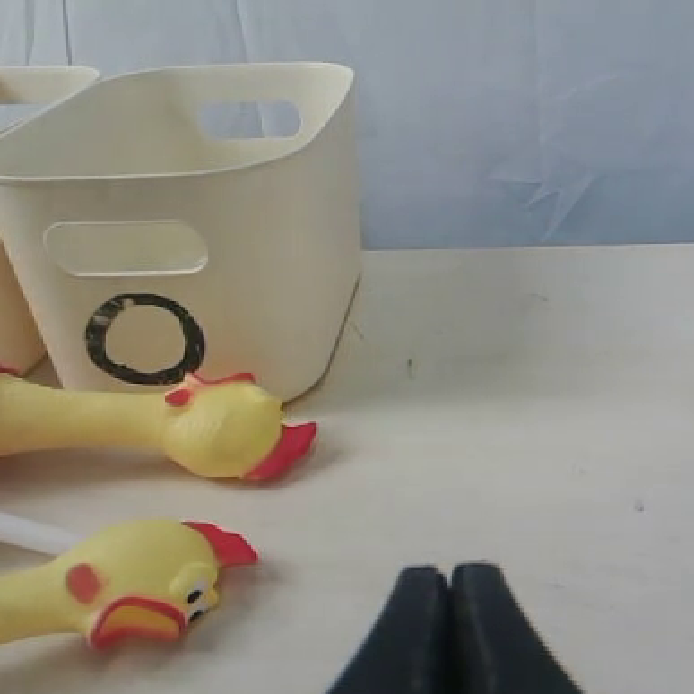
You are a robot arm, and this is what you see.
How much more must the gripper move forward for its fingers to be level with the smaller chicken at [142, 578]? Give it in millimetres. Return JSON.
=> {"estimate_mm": 195}
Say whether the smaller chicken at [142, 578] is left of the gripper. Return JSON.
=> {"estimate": true}
